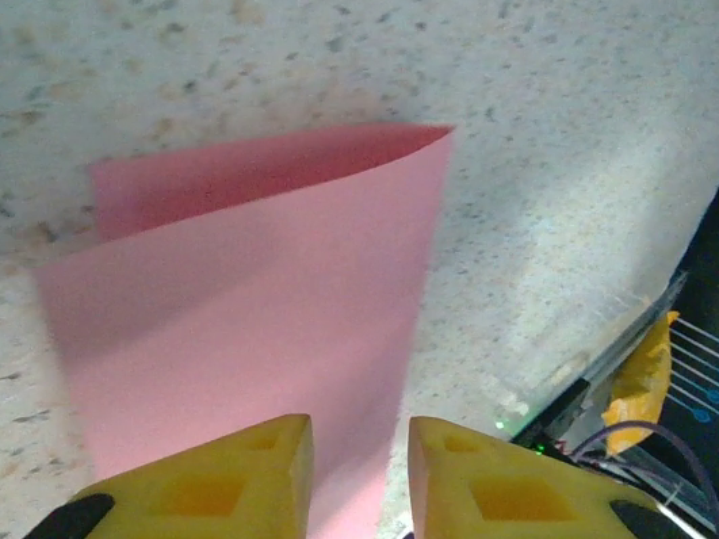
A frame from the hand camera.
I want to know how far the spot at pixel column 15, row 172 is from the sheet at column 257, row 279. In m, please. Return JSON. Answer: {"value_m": 0.062}
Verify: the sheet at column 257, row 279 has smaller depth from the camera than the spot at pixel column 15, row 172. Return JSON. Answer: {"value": false}
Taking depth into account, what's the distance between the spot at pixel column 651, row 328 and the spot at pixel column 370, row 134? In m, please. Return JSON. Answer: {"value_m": 0.550}
